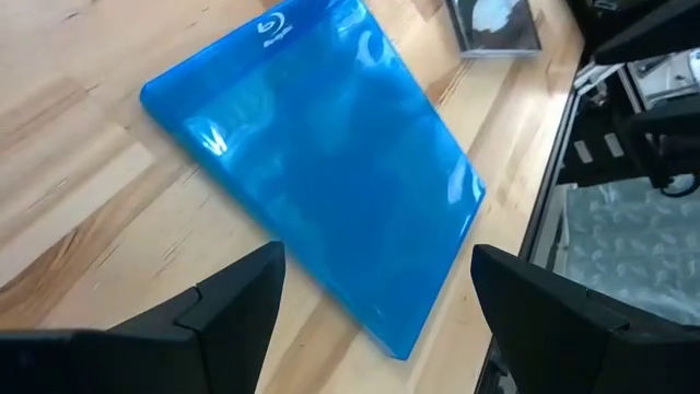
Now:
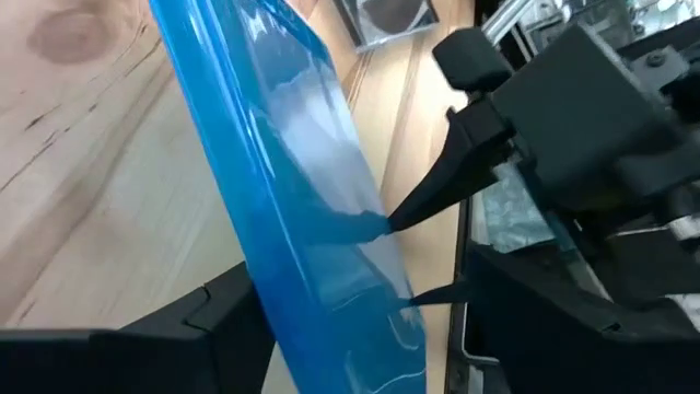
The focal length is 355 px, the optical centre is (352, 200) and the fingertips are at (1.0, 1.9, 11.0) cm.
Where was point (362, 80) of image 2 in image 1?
[459, 82]
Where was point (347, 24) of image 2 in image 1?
[457, 33]
